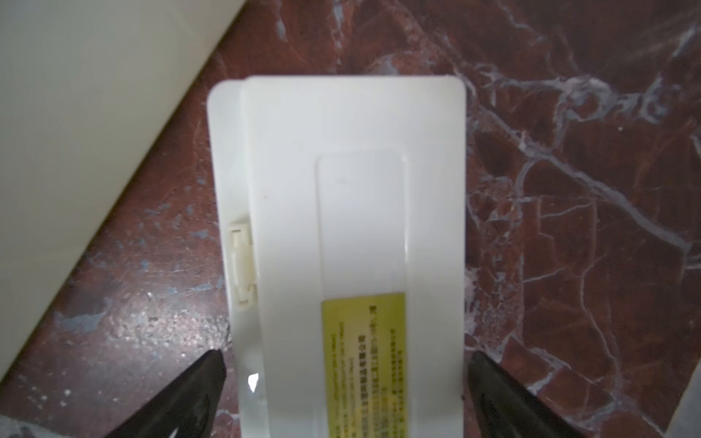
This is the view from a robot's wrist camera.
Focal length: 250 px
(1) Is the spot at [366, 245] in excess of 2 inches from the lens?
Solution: yes
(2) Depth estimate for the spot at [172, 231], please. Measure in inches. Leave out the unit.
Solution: 4.2
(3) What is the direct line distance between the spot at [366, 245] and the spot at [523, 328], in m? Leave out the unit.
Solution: 0.114
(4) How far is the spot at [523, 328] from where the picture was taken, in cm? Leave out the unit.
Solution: 13.5
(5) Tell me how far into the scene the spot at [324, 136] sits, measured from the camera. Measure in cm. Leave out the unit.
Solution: 7.8
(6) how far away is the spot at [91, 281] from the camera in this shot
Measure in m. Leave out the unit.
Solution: 0.104
